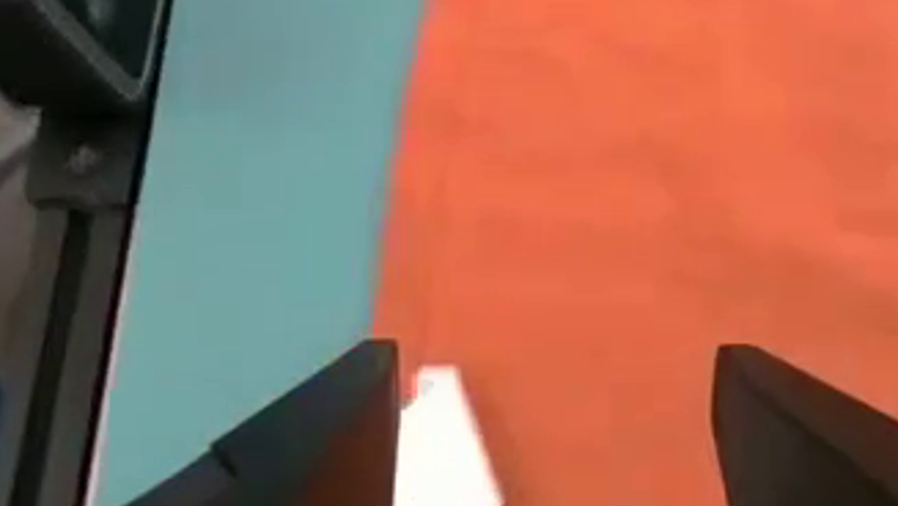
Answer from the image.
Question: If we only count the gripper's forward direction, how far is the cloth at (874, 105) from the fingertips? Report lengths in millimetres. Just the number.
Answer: 97

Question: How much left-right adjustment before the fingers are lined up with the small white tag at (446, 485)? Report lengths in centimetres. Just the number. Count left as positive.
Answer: 1.6

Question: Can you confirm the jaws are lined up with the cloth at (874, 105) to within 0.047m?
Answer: No.

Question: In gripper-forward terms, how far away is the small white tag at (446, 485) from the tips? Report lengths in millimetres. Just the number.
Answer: 46

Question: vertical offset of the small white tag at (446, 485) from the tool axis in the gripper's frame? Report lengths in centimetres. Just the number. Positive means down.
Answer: 4.9

